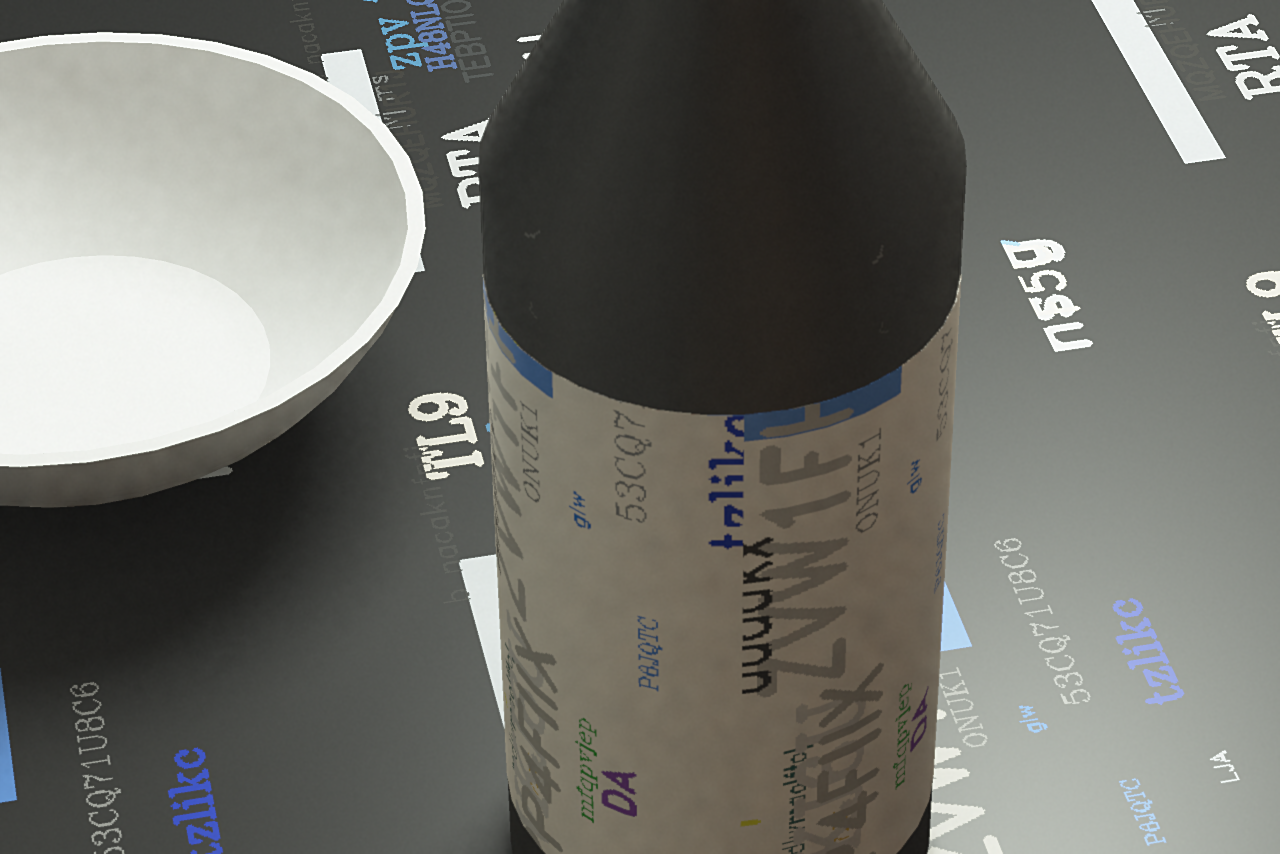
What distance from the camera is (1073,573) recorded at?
0.62m

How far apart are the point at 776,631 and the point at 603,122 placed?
0.08 meters

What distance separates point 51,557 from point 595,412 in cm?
17.0

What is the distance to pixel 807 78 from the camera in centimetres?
46.5

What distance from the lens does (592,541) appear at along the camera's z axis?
1.644 ft

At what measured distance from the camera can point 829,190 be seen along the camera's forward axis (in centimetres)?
46.9

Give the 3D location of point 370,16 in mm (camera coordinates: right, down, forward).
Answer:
(-55, -83, 753)

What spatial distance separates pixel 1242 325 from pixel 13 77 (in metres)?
0.23

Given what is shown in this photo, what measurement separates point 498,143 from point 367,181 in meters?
0.18

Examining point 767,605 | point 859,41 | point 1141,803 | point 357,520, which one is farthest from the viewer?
point 357,520

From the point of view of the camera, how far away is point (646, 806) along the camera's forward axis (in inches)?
20.83

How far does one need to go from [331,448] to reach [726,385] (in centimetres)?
18.3

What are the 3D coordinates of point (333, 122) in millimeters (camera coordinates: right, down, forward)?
(-56, -55, 671)

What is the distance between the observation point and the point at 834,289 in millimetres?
471

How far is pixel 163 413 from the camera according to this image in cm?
64.9

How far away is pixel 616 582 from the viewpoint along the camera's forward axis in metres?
0.50

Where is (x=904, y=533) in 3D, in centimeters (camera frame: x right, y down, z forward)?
(3.6, 1.5, 50.9)

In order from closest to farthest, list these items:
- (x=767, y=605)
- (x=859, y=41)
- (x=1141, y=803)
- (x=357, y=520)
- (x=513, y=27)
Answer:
(x=859, y=41)
(x=767, y=605)
(x=1141, y=803)
(x=357, y=520)
(x=513, y=27)

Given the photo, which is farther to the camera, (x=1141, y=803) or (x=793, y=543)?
(x=1141, y=803)

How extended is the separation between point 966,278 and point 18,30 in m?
0.20

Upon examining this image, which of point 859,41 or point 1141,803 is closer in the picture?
point 859,41

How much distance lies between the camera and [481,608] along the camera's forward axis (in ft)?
2.02

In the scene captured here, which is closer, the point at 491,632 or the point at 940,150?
the point at 940,150
